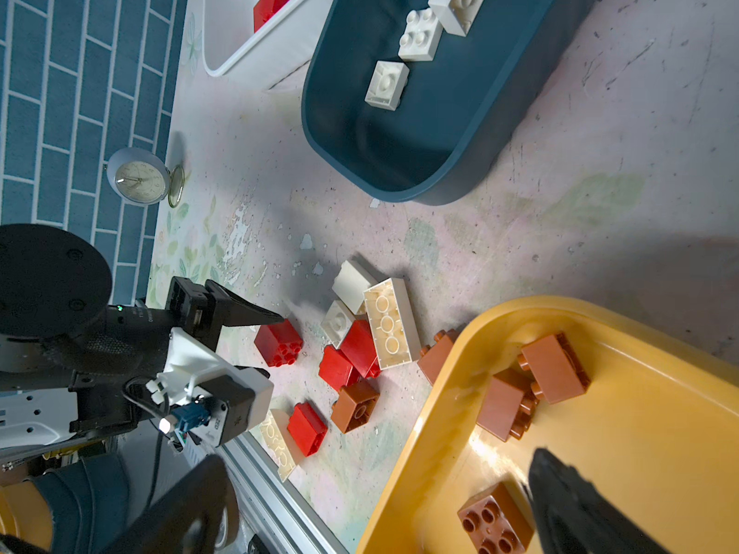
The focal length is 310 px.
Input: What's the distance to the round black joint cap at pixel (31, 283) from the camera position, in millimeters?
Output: Roughly 138 millimeters.
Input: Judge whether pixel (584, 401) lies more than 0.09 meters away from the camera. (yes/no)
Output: Yes
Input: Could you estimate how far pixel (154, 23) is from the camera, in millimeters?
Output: Approximately 631 millimeters.
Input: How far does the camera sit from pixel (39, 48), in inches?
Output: It's 21 inches away.
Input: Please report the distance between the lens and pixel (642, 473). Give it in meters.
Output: Maybe 0.16 meters.
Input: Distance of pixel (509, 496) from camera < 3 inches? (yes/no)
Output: No
